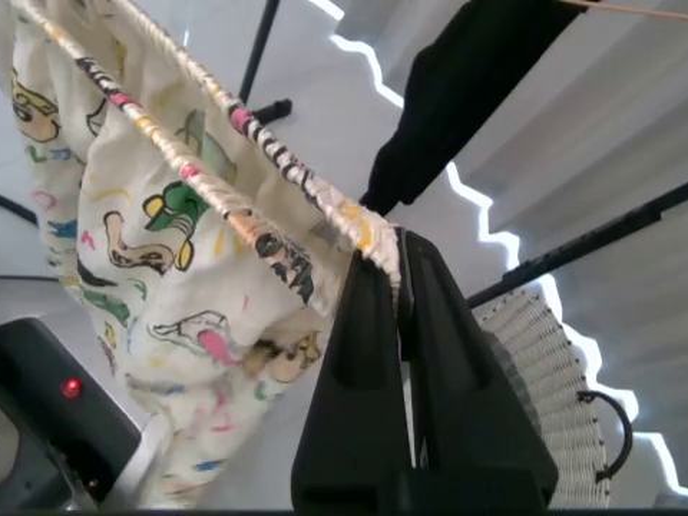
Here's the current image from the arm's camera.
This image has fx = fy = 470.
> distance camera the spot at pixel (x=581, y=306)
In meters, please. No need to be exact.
Looks like 1.44 meters.
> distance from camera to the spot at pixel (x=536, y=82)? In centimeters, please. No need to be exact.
I'd estimate 120 centimeters.
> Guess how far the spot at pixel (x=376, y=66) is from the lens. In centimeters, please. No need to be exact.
Approximately 154 centimeters.
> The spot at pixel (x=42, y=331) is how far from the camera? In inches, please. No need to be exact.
The camera is 27 inches from the spot at pixel (x=42, y=331).
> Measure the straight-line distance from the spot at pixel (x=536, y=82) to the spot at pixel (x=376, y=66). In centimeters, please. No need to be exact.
I'd say 55 centimeters.
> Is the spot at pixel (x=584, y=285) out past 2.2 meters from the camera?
no
